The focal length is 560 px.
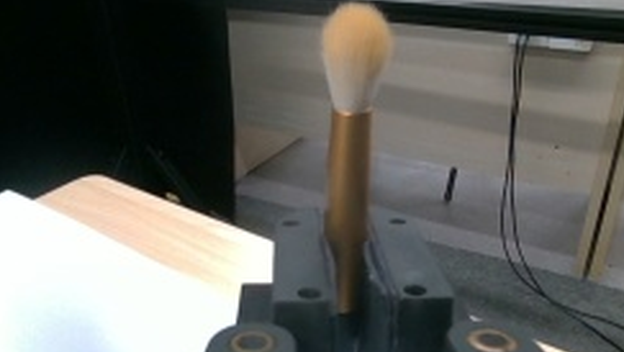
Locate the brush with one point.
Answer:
[353,145]

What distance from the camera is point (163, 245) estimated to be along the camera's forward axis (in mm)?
526

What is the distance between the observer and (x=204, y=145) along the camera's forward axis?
150.4 cm

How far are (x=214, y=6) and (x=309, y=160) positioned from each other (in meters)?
1.015

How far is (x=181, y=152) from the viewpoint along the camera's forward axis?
1577 mm

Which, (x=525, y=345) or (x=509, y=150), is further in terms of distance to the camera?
(x=509, y=150)

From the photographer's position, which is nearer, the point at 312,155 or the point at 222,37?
the point at 222,37

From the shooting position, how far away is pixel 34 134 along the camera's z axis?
4.715 feet

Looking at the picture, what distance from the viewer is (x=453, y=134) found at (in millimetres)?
1495

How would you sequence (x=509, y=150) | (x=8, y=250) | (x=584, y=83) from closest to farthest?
(x=8, y=250), (x=584, y=83), (x=509, y=150)

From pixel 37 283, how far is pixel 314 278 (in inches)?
17.09

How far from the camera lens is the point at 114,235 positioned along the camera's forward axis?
1.795 feet

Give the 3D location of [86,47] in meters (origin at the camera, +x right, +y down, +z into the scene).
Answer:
(-0.619, -0.350, 1.534)

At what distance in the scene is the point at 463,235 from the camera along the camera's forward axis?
5.543 feet

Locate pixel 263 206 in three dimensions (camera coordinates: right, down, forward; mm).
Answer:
(-169, 108, 1922)

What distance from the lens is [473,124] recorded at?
1447 mm

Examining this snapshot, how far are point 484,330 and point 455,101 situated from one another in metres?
1.434

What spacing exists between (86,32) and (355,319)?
1.623 m
